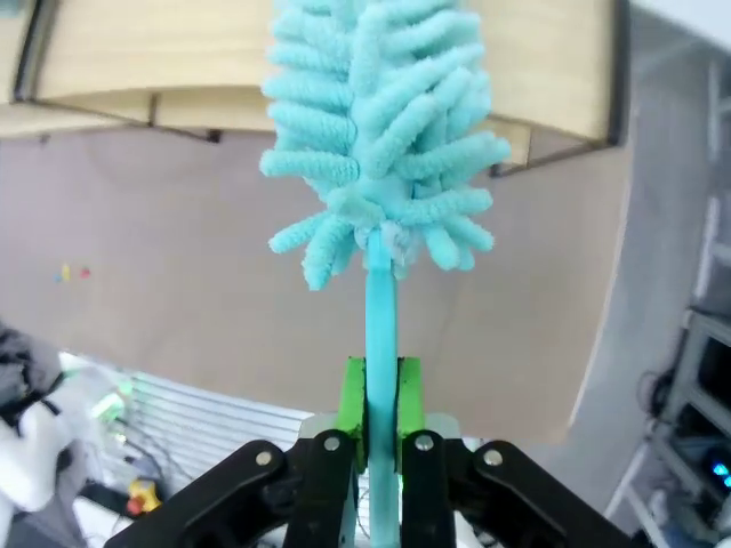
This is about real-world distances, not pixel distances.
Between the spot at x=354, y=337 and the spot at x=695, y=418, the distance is 151.7 centimeters.
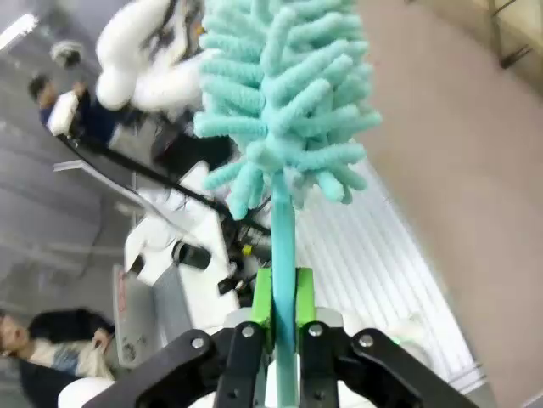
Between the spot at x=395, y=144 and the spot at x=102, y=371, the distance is 147.3 centimeters.
